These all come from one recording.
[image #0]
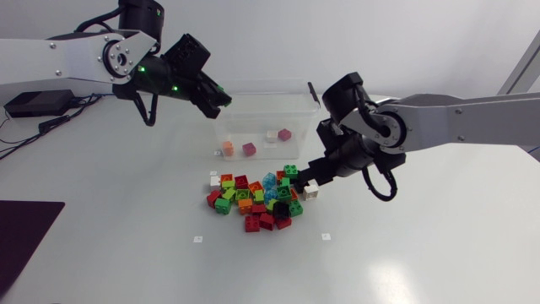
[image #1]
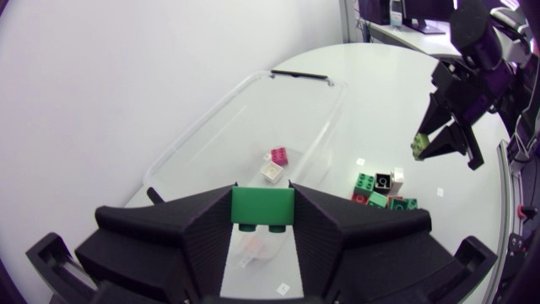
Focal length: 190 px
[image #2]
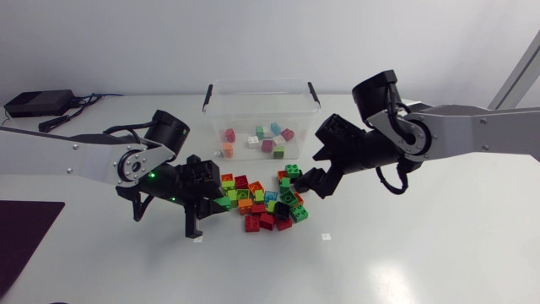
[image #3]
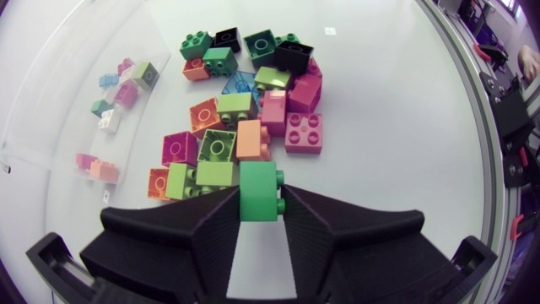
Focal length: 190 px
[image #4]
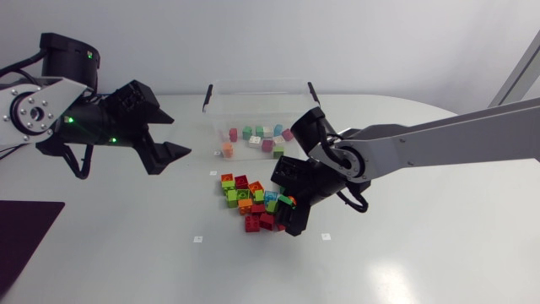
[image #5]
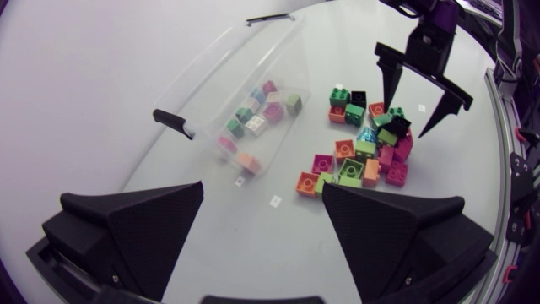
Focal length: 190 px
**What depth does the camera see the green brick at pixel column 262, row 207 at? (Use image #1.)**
About 90 mm.

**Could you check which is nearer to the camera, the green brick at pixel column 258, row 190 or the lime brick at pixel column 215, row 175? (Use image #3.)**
The green brick.

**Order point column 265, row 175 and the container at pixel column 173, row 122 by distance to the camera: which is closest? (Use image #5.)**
The container at pixel column 173, row 122.

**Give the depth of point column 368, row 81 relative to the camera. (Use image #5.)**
About 373 mm.

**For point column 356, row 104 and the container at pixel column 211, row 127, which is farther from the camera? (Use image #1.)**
Point column 356, row 104.

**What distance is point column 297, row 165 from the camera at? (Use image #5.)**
About 328 mm.

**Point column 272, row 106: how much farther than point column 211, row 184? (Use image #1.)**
About 59 mm.

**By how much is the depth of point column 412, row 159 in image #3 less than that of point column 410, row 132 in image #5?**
124 mm.

